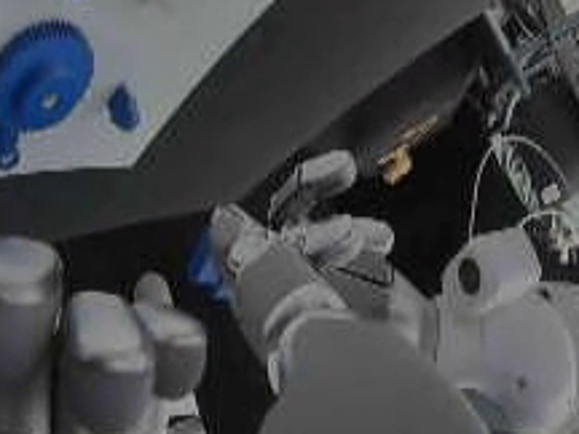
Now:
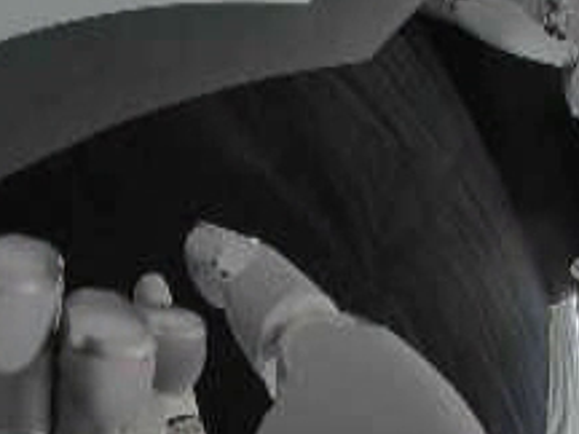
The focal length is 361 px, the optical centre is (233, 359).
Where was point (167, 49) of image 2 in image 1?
out of view
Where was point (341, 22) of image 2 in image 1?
[189, 175]
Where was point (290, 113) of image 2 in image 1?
[158, 242]
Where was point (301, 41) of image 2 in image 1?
[136, 196]
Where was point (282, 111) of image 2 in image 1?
[150, 238]
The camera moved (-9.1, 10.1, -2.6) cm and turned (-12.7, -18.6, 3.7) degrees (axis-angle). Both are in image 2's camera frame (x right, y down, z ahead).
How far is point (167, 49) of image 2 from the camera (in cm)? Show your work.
Match in image 1: out of view, so can't triangulate
Depth by eye ≈ 26.7 cm
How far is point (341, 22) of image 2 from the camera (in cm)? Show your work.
Match in image 1: (189, 175)
Lens distortion: too large to triangulate
Depth by eye ≈ 42.6 cm
